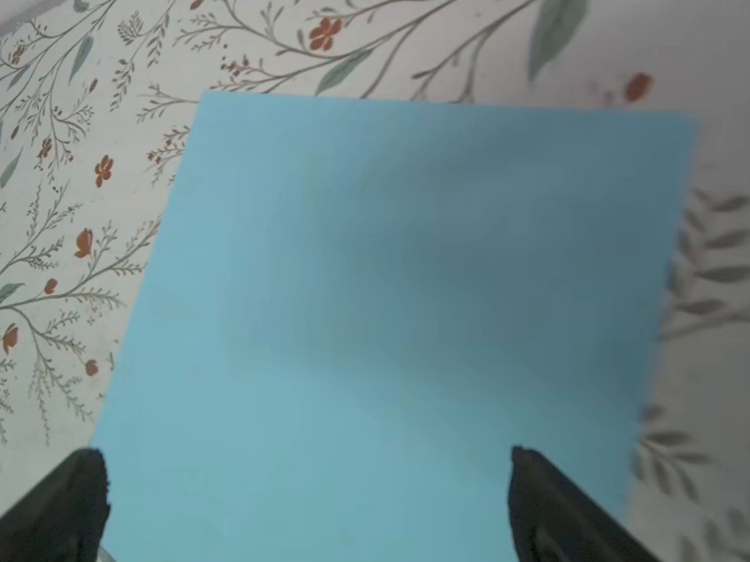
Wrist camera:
<question>How far must the end effector move forward until its tips are level with the blue paper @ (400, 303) in m?</question>
<answer>0.062</answer>
<question>Give the horizontal offset in the image from the fingertips to the blue paper. Use m. Use signs: + is right.</question>
<answer>0.032</answer>
